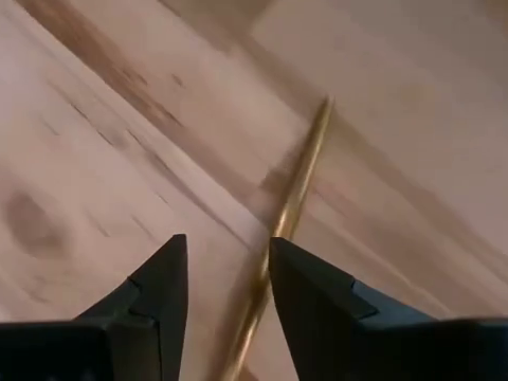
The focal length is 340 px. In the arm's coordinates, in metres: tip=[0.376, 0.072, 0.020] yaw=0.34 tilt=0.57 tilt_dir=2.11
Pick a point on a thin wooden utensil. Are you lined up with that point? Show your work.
Thin wooden utensil: at (288, 213)
Going straight down, the gripper lands at: (240, 250)
Offset right in the picture ≈ 0.020 m
Offset up in the picture ≈ 0.014 m
Picture right, in the arm's axes = (cos(yaw), sin(yaw)) = (cos(0.34), sin(0.34)) = (0.943, 0.333)
Picture up, in the arm's axes = (-sin(yaw), cos(yaw)) = (-0.333, 0.943)
Move = offset right × picture right + offset up × picture up = 0.020 × (0.943, 0.333) + 0.014 × (-0.333, 0.943) = (0.014, 0.020) m
New position = tip + move = (0.376, 0.072) + (0.014, 0.020) = (0.390, 0.092) m
Length of the move = √(0.014² + 0.020²) = 0.024 m
Lined up (within 0.02 m)? 0.024 ≥ 0.02, so no
